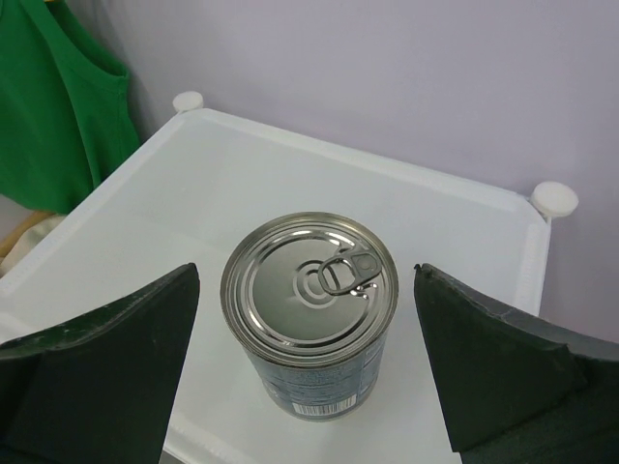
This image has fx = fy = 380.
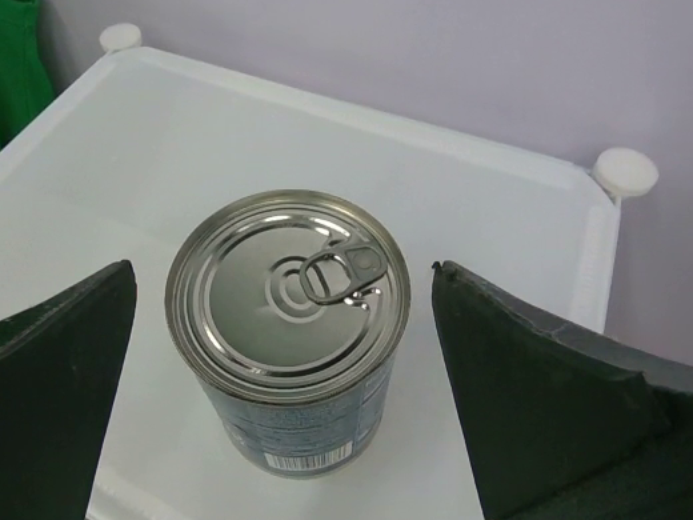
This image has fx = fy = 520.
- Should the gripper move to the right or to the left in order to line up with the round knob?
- Right.
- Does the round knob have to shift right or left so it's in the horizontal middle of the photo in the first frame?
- Left.
